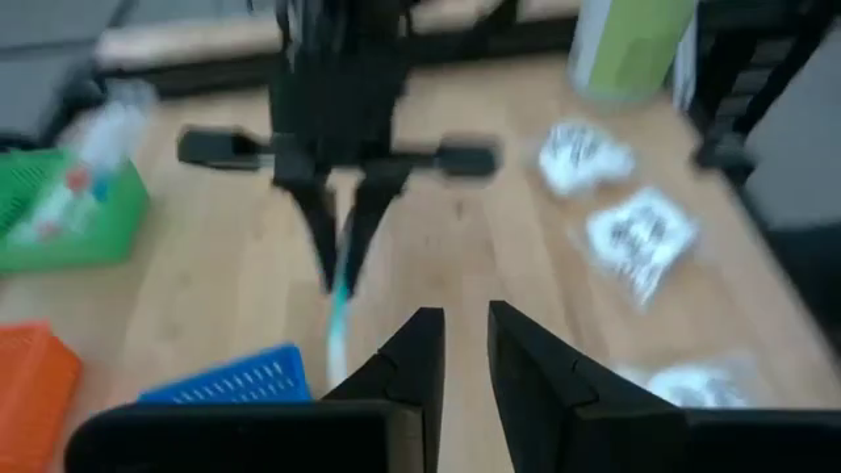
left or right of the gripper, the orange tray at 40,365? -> left
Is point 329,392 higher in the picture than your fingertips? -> No.
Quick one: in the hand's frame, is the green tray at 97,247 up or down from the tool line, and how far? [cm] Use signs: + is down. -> +8
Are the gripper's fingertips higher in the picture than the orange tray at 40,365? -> Yes.
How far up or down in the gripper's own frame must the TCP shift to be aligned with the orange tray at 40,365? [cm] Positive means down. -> +13
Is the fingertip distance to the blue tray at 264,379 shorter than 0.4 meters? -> Yes.
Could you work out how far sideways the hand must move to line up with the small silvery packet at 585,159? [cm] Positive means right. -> +14
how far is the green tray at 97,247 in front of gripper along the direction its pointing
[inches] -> 10
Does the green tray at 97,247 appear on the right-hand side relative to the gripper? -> No.
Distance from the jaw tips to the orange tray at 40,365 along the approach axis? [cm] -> 15
